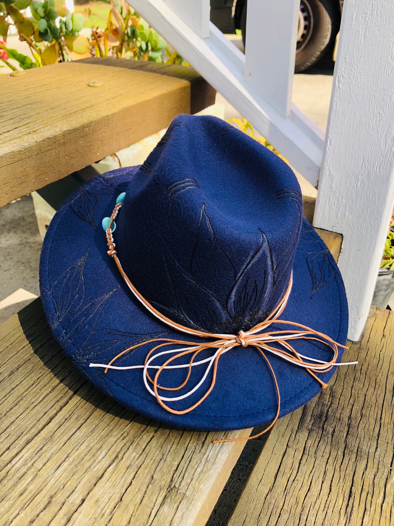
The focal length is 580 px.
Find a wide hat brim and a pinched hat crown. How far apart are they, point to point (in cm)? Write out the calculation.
Wide hat brim: at (128, 322), depth ≈ 53.0 cm
Pinched hat crown: at (210, 227), depth ≈ 46.9 cm
Gap across the image ≈ 11.1 cm
Depth gap = 53.0 − 46.9 = 6.1 cm
Straight-line distance = √(gap across the image² + depth gap²) = √(11.1² + 6.1²) = 12.7 cm
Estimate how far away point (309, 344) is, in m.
0.539
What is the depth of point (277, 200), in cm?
51.8
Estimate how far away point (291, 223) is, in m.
0.495
